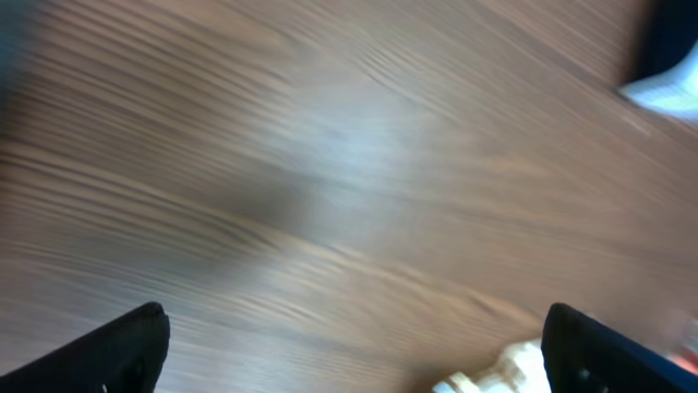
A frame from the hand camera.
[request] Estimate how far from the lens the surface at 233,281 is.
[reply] roughly 24.9 cm
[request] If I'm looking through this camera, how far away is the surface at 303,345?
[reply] roughly 26.8 cm
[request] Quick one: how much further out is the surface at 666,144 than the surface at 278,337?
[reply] roughly 6.6 cm
